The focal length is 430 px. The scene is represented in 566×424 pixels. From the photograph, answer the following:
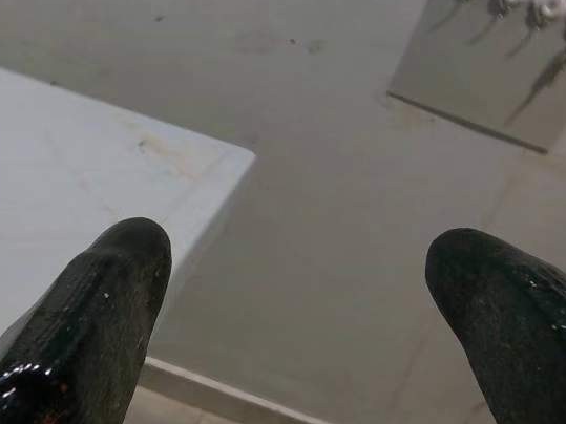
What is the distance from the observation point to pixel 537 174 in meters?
0.755

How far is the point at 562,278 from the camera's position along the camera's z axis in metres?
0.074

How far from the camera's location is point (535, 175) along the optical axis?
2.483 ft

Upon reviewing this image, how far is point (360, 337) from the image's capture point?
2.993 feet

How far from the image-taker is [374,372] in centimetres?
94.1

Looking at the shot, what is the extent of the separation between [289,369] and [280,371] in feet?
0.064

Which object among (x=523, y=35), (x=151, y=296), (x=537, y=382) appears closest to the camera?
(x=537, y=382)

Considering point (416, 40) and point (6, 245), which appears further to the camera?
point (416, 40)

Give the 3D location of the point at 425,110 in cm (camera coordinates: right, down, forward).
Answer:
(24.4, -17.3, 73.5)

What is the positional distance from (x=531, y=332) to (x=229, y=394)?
1031 mm

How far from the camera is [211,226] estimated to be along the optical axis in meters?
0.407

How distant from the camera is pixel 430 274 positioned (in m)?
0.105

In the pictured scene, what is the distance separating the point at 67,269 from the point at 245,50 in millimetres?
732

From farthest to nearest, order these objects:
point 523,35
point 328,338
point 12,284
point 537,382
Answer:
point 328,338
point 523,35
point 12,284
point 537,382

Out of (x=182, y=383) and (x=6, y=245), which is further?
(x=182, y=383)

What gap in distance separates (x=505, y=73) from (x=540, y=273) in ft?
2.412

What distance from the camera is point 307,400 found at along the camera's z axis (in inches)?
39.19

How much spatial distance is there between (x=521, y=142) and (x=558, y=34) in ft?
0.563

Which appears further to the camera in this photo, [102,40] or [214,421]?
[214,421]

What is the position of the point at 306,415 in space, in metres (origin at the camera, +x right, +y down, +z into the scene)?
(0.055, 0.474, 1.013)

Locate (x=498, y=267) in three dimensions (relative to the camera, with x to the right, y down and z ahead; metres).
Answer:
(0.040, 0.010, 0.081)

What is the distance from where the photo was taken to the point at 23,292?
0.232 metres

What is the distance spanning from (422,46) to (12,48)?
783mm
